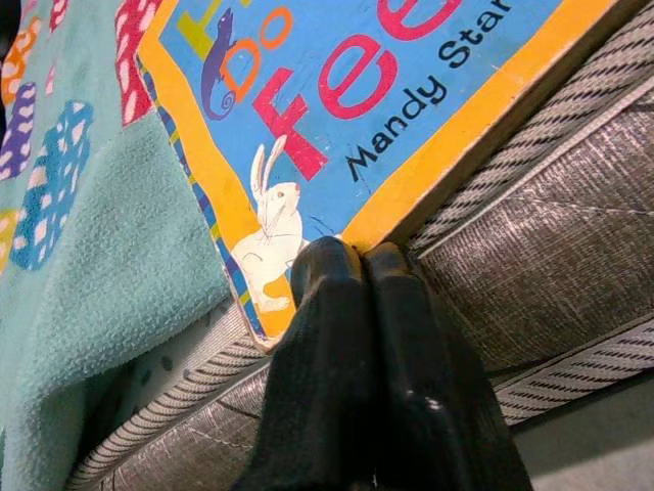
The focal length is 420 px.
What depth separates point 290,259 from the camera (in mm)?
117

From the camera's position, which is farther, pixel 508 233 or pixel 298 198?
pixel 298 198

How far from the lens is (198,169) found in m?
0.151

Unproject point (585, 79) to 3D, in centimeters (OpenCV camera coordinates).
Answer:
(5.1, -3.2, 8.2)

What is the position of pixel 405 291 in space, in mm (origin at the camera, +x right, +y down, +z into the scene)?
(14, 9, 78)

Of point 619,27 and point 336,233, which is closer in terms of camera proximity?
point 619,27

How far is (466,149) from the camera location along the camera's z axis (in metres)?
0.089

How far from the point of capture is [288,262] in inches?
4.61

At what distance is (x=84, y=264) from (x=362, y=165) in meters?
0.108

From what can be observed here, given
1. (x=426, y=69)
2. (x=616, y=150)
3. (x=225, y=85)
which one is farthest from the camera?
(x=225, y=85)

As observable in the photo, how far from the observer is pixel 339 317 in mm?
66

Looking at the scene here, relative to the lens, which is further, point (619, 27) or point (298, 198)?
point (298, 198)

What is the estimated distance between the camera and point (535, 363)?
10.3 cm

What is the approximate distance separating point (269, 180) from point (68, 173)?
0.211m

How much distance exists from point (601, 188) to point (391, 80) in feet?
0.179

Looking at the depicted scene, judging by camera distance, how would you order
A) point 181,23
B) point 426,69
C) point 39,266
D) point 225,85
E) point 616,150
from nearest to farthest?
point 616,150 < point 426,69 < point 225,85 < point 181,23 < point 39,266

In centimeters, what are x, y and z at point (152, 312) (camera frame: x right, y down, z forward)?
(-5.7, 2.2, 13.2)

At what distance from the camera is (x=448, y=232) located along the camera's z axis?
9.6cm

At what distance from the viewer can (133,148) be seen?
0.173m

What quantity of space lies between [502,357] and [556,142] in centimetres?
5.2

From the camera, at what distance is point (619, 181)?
7.9cm

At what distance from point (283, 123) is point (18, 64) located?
0.567 metres

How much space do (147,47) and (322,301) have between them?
0.184 meters
